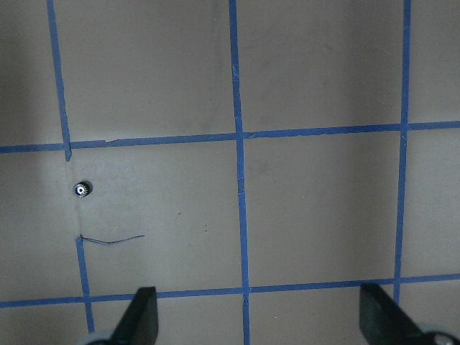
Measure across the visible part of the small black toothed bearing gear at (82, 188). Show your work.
True size ≈ 2.6 cm
Edge pixels: (74, 193), (90, 185)
Size in the image = √((90 - 74)² + (193 - 185)²) = 18 px
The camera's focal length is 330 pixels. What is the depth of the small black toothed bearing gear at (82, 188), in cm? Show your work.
Depth = focal length · true size / size in the image = 330 · 2.6 / 18 = 47.7 cm
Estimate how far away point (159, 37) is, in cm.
45.5
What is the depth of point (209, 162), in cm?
48.7
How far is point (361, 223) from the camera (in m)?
0.507
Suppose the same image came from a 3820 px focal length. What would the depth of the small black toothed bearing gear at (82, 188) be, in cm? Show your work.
Depth = focal length · true size / size in the image = 3820 · 2.6 / 18 = 551.8 cm
